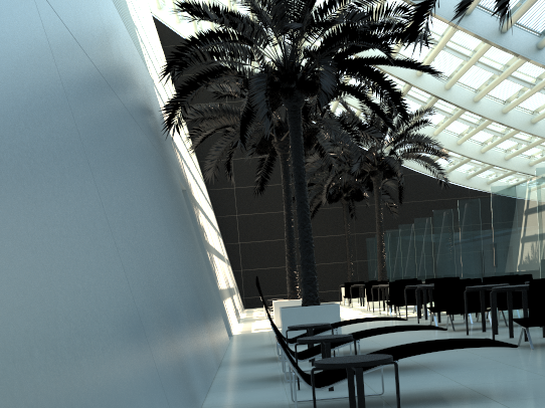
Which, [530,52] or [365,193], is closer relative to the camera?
[530,52]

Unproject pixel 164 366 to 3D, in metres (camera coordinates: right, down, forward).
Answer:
(-0.79, 1.17, 6.33)

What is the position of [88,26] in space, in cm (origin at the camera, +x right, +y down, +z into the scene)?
(-181, -171, 931)

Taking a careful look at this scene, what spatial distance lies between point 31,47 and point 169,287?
3.73 m

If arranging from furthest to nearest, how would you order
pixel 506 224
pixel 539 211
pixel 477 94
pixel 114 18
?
pixel 477 94 → pixel 506 224 → pixel 539 211 → pixel 114 18

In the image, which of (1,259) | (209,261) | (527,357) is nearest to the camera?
(1,259)

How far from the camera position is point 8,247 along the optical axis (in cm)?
324

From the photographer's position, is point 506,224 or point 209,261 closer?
point 506,224

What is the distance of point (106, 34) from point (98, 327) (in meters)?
7.35

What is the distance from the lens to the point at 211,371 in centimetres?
1036

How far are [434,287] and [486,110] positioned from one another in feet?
41.1

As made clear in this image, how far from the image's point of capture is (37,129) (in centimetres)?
463

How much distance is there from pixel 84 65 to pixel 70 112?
1849 mm

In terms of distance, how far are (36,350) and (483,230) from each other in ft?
59.8

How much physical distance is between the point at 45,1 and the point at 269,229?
33600 mm

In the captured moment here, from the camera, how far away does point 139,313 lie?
598 cm

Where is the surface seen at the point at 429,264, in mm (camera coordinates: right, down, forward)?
(4691, 1798, 26195)

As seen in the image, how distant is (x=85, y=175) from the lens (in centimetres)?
571

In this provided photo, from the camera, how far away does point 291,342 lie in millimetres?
12098

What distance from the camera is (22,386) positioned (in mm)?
2793

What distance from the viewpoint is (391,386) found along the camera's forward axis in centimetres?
831

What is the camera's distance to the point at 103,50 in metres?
10.0
